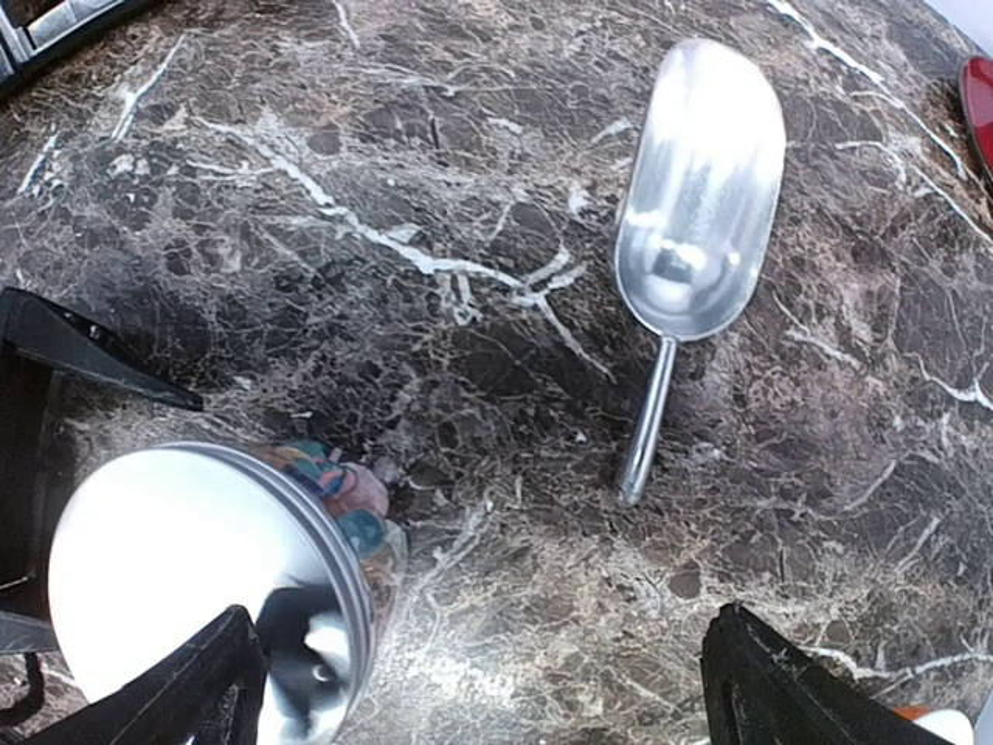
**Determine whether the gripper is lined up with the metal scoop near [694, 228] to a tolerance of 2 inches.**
no

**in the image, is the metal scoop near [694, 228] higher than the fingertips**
Yes.

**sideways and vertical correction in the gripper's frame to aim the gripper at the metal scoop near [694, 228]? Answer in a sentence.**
It's 3.0 inches right and 2.3 inches up in the gripper's frame.

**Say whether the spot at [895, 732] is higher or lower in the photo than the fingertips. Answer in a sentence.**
The spot at [895, 732] is lower in the photo.

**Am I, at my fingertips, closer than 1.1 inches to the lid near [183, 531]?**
no

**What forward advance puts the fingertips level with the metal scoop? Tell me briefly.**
Roughly 4.9 inches ahead of the tips.

